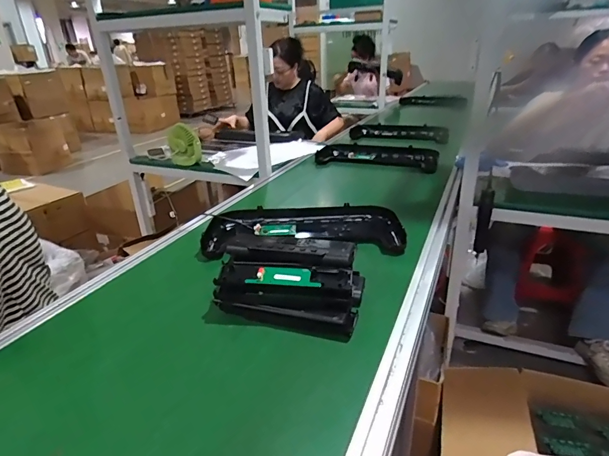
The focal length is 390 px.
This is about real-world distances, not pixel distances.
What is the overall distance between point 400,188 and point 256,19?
83.6 centimetres

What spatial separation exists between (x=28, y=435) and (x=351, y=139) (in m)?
1.695

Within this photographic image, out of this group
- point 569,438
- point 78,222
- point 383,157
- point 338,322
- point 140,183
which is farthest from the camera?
point 78,222

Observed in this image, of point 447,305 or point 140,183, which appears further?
point 140,183

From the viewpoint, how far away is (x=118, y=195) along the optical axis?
8.533ft

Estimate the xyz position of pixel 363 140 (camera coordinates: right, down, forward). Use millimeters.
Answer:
(297, -442, 1956)

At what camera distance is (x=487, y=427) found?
1.096 m

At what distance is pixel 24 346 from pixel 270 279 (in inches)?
18.01

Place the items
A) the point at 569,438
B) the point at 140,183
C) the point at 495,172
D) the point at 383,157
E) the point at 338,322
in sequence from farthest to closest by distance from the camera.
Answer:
the point at 140,183, the point at 383,157, the point at 495,172, the point at 569,438, the point at 338,322

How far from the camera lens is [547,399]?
124.9cm

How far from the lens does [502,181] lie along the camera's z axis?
4.328ft

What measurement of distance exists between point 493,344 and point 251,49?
1.528 meters

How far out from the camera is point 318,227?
108.3 centimetres

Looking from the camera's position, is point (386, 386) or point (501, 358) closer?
point (386, 386)

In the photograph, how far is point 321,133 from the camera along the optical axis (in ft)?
7.203

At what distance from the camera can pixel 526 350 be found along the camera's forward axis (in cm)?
161.7

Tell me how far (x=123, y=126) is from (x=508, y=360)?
2006mm

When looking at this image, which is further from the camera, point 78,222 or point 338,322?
point 78,222

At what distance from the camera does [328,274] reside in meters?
0.723

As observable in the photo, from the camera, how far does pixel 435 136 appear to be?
2.026 meters

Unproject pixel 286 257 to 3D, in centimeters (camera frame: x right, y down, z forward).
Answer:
(-3.4, 5.6, 74.2)

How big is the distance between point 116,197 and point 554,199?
2456 mm

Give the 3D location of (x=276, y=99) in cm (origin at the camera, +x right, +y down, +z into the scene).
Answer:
(-16.4, -74.5, 224.5)
